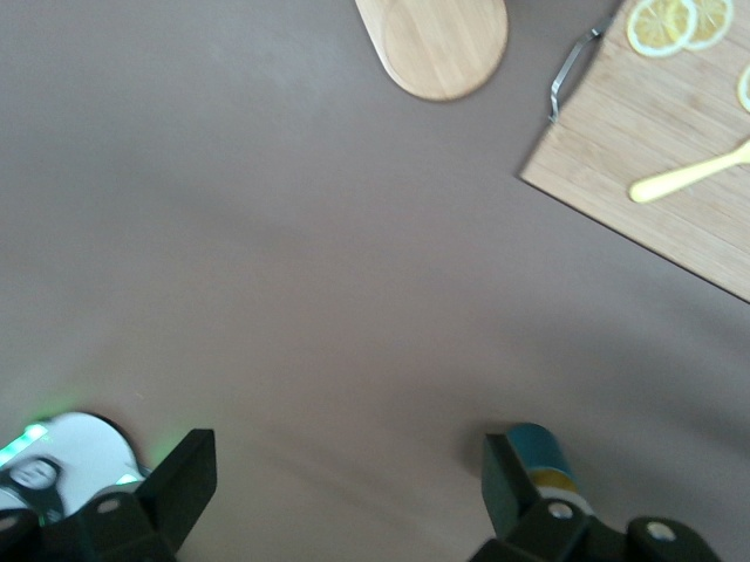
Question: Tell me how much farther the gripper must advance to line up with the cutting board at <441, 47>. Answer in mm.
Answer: 337

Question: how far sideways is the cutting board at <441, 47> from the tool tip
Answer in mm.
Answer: right 76

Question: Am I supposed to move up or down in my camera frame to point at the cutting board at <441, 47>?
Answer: up

